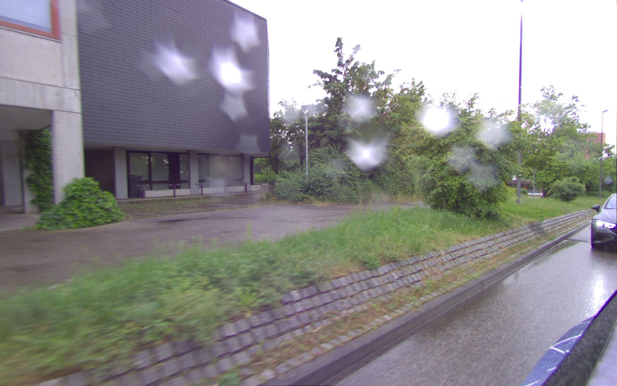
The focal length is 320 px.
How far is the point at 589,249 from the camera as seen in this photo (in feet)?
26.7

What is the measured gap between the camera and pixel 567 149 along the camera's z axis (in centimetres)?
4322

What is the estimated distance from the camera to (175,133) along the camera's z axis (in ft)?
49.3

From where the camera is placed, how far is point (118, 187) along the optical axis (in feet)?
48.9

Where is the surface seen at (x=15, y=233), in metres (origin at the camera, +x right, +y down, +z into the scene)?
(-5.45, 0.80, 6.01)

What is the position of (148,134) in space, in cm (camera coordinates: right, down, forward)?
(-687, -232, 1407)

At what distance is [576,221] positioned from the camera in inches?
529

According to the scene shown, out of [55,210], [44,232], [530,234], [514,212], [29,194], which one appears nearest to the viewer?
[44,232]

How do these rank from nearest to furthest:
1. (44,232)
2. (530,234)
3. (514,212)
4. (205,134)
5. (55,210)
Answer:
(44,232) → (55,210) → (530,234) → (514,212) → (205,134)

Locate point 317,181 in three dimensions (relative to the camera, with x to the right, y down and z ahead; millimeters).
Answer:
(552, -312, 13143)

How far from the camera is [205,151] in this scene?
2011 cm

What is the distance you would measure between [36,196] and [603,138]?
56.2m

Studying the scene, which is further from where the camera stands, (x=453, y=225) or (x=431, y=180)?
(x=431, y=180)

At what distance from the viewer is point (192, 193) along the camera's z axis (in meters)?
17.8

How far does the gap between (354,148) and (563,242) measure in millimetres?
8653

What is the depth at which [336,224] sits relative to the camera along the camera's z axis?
18.8 feet

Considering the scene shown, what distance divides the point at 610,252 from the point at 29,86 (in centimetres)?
1366

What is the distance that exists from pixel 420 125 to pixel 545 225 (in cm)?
493

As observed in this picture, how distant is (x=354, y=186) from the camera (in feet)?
48.6

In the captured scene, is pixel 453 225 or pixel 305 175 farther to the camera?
pixel 305 175

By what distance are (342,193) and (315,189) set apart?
150cm

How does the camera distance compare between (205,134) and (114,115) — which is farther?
(205,134)

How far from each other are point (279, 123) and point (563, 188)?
69.7 feet
